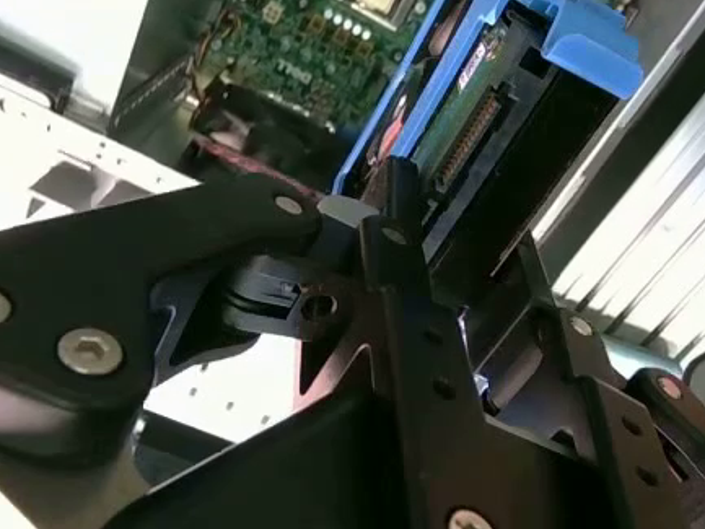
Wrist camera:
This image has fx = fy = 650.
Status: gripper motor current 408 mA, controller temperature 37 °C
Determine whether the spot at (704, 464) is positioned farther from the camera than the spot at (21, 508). Yes
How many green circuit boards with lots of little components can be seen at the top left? Just one
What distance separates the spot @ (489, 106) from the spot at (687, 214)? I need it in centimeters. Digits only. 46
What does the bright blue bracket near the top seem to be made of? Plastic
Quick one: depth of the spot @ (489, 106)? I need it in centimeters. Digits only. 13
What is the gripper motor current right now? The gripper motor current is 408 mA.
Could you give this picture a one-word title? Repair
